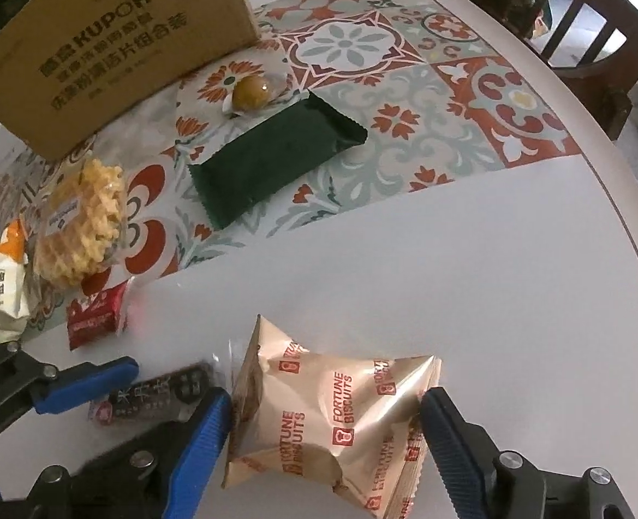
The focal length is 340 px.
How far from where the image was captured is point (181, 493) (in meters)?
0.06

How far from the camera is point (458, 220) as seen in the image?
0.15 m

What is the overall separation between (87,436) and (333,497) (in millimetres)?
147

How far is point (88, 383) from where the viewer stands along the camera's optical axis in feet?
0.40

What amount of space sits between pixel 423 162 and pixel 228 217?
103mm

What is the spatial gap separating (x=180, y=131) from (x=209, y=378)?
0.17 meters

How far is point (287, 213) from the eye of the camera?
6.60 inches

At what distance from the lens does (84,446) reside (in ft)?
0.46

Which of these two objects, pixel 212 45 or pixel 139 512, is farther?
pixel 212 45

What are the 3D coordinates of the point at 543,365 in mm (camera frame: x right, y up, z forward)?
(98, -43, 117)

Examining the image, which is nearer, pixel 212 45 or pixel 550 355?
pixel 550 355

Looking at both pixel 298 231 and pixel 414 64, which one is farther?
pixel 414 64

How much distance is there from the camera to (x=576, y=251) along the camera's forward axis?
0.431 ft

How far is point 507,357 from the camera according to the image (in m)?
0.12

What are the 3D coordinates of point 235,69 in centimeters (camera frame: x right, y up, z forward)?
(-6.5, 15.2, 23.0)

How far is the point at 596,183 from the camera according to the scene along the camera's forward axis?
142 millimetres

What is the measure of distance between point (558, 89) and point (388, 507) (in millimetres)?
263

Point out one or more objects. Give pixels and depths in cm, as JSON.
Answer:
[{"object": "wrapped round sweet", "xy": [250, 92], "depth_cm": 19.5}, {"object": "dark green packet", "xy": [278, 154], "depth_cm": 17.0}, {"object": "patterned mat", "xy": [403, 105], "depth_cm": 18.2}, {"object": "bar", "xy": [157, 397], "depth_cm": 12.9}]
